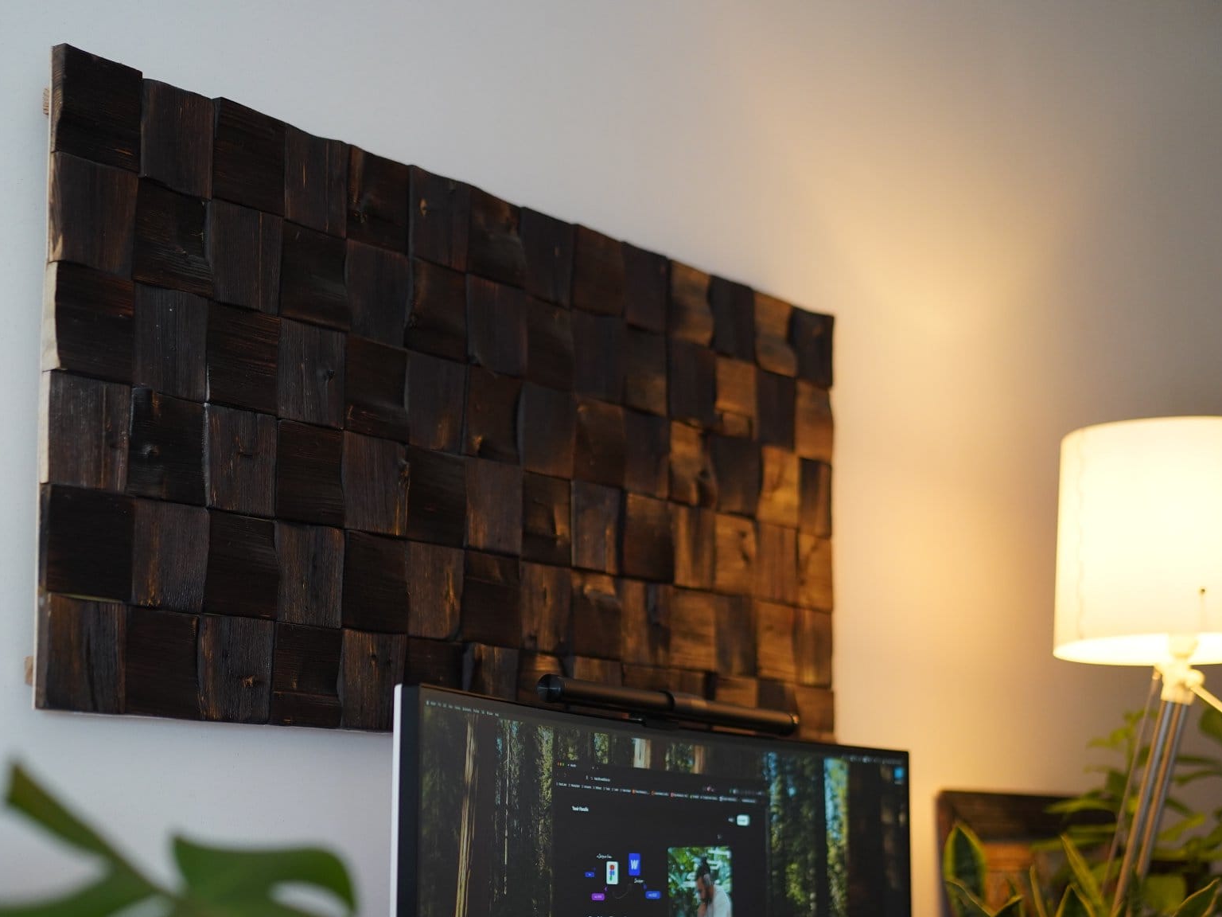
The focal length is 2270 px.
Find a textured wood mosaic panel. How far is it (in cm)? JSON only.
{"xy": [400, 434], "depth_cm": 233.8}
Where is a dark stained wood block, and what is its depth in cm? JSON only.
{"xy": [95, 109], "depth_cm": 212.7}
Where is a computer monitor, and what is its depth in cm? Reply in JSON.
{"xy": [648, 881], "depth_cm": 221.8}
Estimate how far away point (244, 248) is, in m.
2.23
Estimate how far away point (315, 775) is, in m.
2.25
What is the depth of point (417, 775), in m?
1.96
